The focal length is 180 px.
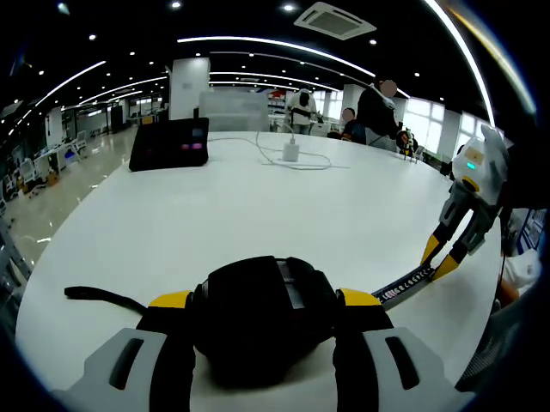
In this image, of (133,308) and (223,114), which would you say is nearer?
(133,308)

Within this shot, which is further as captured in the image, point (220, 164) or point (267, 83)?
point (267, 83)

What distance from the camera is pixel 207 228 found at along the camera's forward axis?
0.235 meters

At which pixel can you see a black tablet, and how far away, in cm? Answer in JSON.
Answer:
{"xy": [170, 142], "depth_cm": 42.1}

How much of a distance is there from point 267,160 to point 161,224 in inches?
14.86

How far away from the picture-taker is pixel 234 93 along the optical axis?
975 millimetres

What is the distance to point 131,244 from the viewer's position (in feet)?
0.610

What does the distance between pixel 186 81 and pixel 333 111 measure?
4.703m

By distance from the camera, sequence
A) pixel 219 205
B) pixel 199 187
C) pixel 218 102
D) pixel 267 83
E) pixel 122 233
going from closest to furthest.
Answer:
pixel 122 233 < pixel 219 205 < pixel 199 187 < pixel 218 102 < pixel 267 83

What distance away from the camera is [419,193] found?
0.468 m

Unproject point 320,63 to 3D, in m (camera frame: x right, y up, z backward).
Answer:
(1.378, 4.017, -3.657)

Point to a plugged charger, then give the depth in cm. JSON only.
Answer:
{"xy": [290, 152], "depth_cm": 50.5}

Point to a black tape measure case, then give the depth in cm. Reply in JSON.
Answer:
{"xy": [265, 308], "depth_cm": 7.3}

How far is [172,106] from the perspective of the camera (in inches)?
144.74

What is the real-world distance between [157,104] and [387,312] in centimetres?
597.8

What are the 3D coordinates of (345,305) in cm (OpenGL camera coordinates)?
(4.0, -5.1, -8.1)

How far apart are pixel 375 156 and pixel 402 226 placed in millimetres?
736

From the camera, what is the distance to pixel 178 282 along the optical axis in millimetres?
156

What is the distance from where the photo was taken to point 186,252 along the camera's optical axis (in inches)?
7.63

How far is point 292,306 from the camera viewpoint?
7.3cm
